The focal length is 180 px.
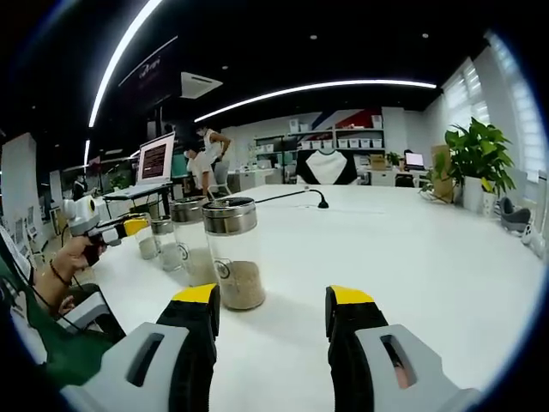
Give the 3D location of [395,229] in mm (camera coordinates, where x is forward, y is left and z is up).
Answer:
(354, -288, -55)

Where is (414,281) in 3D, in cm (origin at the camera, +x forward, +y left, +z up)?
(17.7, -19.7, -10.4)

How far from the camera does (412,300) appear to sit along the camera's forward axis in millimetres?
146

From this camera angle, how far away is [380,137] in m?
3.968

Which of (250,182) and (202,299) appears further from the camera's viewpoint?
(250,182)

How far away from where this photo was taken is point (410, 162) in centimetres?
233.7

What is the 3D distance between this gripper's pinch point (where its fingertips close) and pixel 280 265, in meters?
0.153

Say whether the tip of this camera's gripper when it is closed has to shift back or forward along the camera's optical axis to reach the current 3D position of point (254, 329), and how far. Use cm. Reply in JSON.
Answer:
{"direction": "forward", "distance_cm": 2.5}

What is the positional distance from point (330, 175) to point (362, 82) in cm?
293.5

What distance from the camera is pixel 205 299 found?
0.079m

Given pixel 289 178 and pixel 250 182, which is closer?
pixel 250 182

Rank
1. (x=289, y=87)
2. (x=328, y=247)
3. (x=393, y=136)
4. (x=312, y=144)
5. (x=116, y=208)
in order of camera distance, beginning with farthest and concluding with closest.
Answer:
(x=312, y=144), (x=393, y=136), (x=289, y=87), (x=116, y=208), (x=328, y=247)

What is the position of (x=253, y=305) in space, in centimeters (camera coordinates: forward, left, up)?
(18.1, 2.1, -11.2)

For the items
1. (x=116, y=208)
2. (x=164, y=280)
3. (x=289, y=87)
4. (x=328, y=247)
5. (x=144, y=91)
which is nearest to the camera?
(x=164, y=280)

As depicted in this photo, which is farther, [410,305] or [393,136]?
[393,136]

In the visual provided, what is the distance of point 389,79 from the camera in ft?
7.661

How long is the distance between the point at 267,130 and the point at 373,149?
126.08 inches

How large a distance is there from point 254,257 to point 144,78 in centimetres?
101.3

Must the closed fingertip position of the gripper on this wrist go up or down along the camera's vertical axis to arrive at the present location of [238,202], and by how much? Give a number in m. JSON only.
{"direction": "up", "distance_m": 0.058}

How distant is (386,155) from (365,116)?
2.262m

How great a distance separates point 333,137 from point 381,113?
63.65 inches

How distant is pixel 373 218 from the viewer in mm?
446

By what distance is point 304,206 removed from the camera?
0.629 meters

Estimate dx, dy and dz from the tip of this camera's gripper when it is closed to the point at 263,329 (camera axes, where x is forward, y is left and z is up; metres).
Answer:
(0.025, 0.020, -0.069)

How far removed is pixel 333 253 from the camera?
11.60 inches

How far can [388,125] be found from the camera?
3.813 metres

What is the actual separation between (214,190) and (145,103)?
177.5 centimetres
